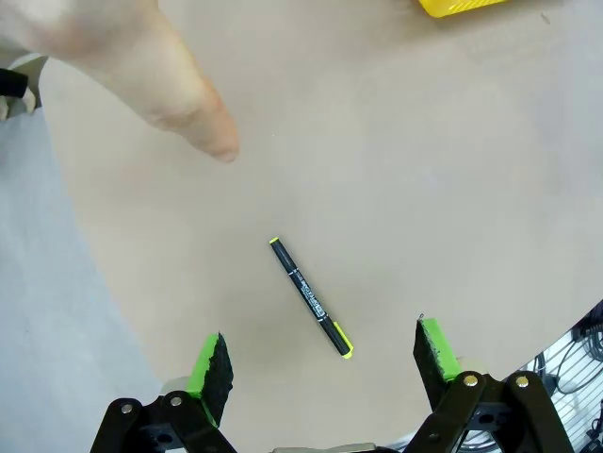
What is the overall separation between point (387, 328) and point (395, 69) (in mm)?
253

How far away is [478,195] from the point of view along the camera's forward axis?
30.5 centimetres

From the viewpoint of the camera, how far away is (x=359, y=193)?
0.307 m

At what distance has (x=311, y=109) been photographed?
0.303 metres

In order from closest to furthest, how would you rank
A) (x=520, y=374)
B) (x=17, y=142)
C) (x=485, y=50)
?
(x=520, y=374) < (x=485, y=50) < (x=17, y=142)

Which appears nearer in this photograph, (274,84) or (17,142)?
(274,84)

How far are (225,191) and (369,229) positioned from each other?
0.138m

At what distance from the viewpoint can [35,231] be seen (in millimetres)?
1228

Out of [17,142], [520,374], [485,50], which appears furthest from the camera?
[17,142]

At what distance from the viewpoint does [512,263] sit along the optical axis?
30.9 centimetres

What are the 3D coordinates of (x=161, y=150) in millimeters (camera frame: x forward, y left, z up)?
(308, 135, 77)

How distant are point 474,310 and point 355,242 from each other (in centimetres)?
14.7

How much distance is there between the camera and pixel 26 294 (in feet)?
4.108

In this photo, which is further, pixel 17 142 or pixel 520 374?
pixel 17 142

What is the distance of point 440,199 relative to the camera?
12.04 inches

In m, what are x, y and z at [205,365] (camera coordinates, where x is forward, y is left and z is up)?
(0.115, 0.034, -0.050)

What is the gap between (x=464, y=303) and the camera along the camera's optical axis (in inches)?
12.28

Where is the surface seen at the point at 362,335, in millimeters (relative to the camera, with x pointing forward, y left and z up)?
(315, -60, -102)

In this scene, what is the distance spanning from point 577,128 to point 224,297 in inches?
17.46

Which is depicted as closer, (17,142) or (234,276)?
(234,276)

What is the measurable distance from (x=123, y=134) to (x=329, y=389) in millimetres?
334

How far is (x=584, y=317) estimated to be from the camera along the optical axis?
44.2 cm

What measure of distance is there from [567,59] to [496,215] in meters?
0.241
